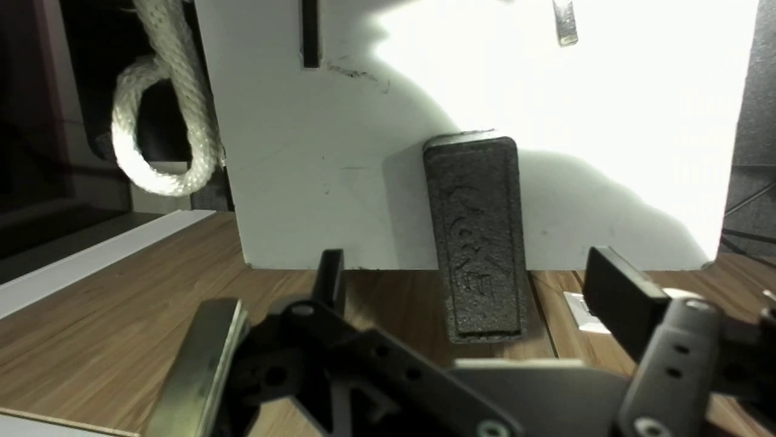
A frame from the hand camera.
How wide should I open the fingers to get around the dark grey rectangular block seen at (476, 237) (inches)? I'd estimate 1.9 inches.
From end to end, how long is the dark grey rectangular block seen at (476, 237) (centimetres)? I'd say 12.9 centimetres.
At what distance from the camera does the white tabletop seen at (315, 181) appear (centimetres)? About 29.1 centimetres.
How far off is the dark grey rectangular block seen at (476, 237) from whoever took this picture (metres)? 0.255 metres or so.
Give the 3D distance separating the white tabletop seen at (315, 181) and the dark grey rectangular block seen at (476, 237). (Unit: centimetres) Best guess: 11.0 centimetres.
